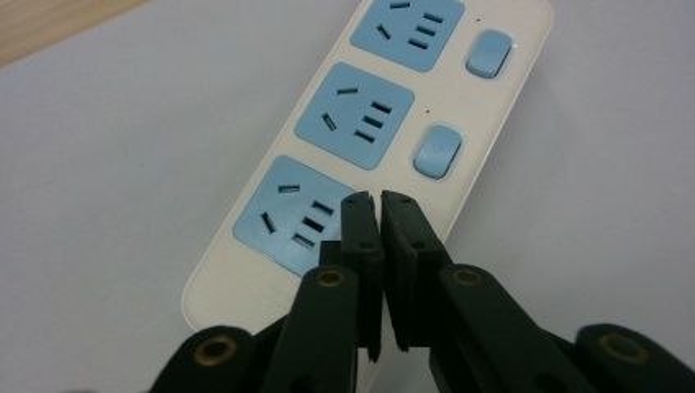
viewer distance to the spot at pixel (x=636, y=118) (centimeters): 14
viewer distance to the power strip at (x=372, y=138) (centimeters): 12
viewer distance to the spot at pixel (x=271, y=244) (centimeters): 12
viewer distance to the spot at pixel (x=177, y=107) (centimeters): 18
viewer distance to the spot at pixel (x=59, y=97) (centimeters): 19
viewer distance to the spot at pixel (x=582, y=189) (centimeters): 14
